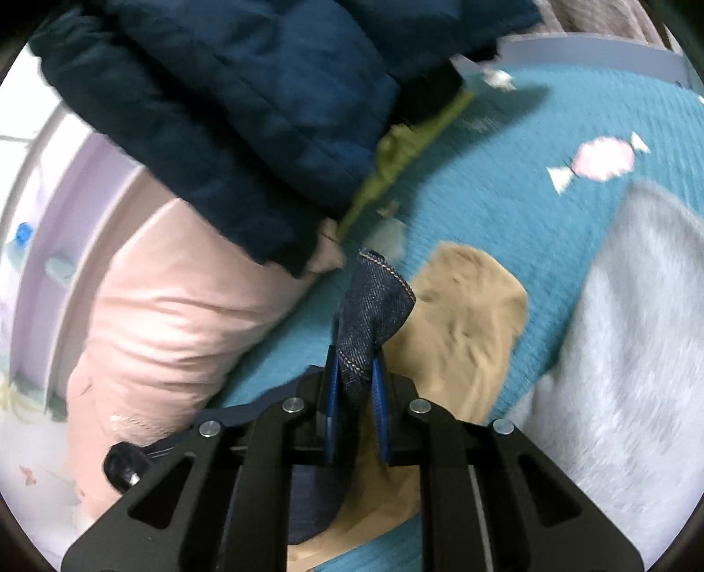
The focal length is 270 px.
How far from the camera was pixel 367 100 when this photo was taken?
212mm

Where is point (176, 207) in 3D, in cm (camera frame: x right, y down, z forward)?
(-26.2, -11.9, 32.7)

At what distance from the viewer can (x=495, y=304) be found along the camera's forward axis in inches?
6.68

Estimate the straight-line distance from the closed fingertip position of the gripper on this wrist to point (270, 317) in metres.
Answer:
0.256

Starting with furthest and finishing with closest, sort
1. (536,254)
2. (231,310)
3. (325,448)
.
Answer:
(231,310), (536,254), (325,448)

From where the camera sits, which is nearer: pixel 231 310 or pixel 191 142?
pixel 191 142

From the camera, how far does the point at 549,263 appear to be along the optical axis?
0.621 ft

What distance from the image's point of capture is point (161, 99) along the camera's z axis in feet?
0.405

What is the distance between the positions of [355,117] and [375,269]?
15.2 cm

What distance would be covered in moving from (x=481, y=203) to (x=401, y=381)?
10.24 inches

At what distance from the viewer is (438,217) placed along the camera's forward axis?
12.12 inches

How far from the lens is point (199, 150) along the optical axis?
0.516 feet

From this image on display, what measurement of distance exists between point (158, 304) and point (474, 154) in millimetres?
482

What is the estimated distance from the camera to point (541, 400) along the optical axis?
13.4 centimetres

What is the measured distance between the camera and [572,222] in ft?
0.617

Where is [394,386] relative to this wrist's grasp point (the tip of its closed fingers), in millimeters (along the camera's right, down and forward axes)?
(13, -2, -41)

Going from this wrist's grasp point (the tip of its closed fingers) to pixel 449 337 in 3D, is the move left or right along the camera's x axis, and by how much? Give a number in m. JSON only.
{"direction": "right", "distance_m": 0.070}

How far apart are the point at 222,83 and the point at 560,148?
369 mm

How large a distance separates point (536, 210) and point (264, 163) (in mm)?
260

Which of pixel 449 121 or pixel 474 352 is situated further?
pixel 449 121

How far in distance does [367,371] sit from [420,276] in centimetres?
15.5

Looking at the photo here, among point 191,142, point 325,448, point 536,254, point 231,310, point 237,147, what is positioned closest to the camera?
point 325,448

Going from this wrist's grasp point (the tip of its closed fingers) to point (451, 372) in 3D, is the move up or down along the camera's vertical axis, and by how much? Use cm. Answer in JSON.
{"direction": "down", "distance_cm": 2.3}

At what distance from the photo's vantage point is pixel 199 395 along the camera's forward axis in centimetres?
34.4

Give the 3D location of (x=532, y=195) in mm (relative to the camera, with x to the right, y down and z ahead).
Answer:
(195, -100, 234)

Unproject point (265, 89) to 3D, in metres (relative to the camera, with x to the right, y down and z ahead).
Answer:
(-0.061, -0.137, 0.143)
